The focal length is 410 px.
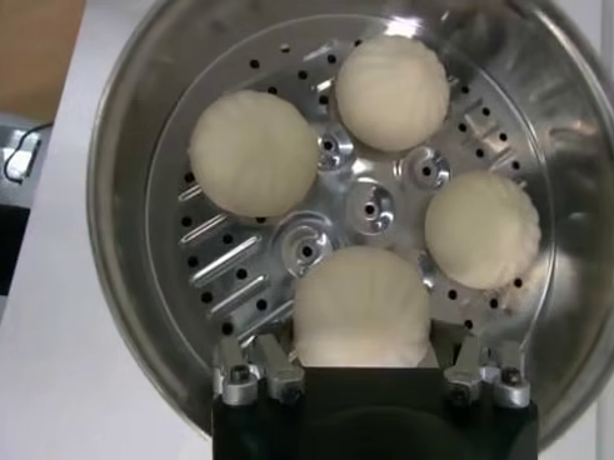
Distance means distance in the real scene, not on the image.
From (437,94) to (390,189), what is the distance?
0.221ft

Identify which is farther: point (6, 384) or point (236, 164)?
point (6, 384)

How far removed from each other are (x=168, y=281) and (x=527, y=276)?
224mm

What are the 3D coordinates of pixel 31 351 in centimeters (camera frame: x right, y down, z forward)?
(-24.0, 10.7, 37.7)

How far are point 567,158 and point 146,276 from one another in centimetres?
26.6

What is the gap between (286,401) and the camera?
14.6cm

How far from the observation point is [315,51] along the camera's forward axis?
0.937 feet

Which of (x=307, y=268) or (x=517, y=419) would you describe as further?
(x=307, y=268)

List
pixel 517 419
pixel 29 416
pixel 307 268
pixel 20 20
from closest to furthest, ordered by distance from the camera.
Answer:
pixel 517 419 < pixel 307 268 < pixel 29 416 < pixel 20 20

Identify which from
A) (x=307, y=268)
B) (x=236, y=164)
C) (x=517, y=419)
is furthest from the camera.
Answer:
(x=307, y=268)

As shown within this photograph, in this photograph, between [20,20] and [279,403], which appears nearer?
[279,403]

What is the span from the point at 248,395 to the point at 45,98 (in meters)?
1.20

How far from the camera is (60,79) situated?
1094 mm

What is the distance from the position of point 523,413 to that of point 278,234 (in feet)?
0.55

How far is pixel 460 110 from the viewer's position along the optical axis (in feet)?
0.95

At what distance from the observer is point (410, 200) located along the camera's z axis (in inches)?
10.88

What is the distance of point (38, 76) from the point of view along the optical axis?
3.577 feet

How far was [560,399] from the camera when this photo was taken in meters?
0.21

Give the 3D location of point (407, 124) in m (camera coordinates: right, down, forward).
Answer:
(0.063, -0.066, 0.252)

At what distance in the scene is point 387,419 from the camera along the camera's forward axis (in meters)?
0.13

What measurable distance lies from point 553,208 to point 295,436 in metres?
0.23

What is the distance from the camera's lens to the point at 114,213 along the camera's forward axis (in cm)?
20.0

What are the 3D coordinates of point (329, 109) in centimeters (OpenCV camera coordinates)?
(1.6, -8.3, 28.1)
